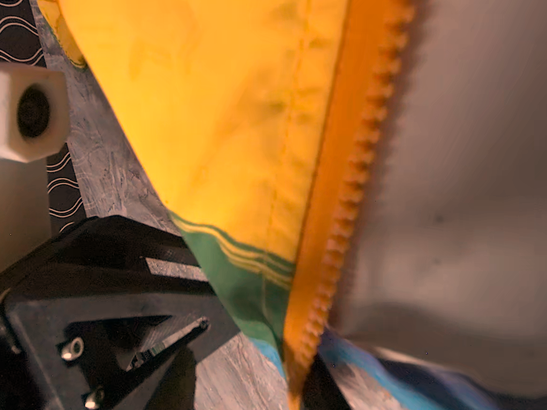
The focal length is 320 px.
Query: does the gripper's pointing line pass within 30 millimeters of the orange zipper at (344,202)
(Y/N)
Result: N
